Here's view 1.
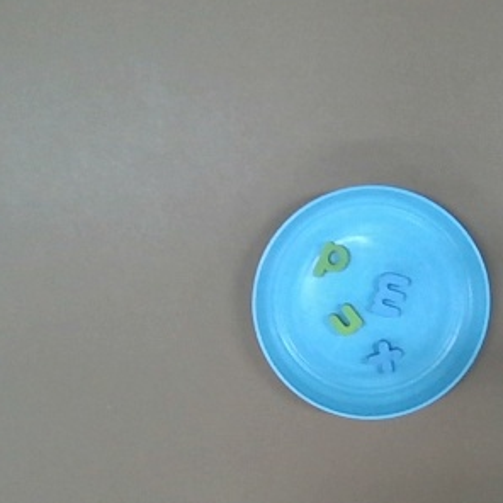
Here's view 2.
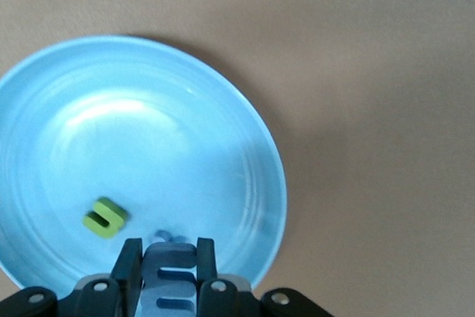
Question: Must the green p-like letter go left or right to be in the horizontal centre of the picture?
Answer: Right

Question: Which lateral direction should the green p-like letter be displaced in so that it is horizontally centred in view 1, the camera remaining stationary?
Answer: Left

